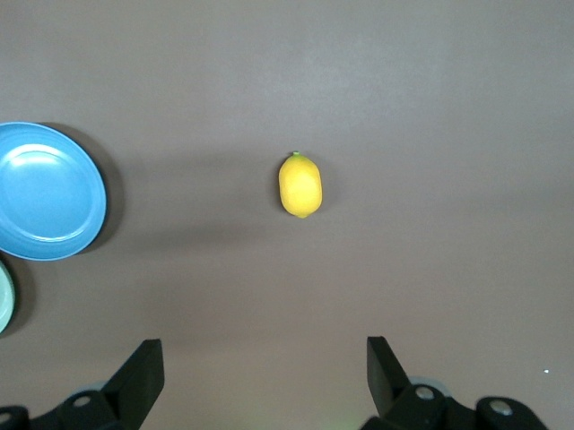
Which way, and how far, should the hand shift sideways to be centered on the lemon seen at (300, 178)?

0.028 m right

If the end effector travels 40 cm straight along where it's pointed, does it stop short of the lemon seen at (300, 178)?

No

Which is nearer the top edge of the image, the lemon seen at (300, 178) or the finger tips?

The lemon seen at (300, 178)

